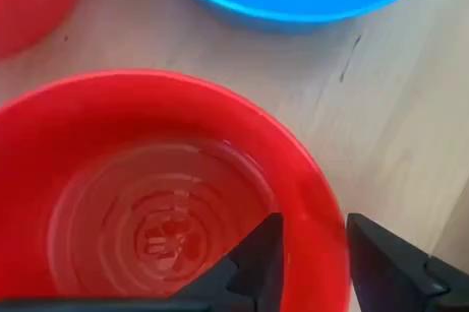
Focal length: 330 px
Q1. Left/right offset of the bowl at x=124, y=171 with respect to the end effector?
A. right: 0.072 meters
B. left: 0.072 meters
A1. B

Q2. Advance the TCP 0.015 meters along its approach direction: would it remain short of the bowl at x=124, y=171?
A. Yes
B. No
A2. A

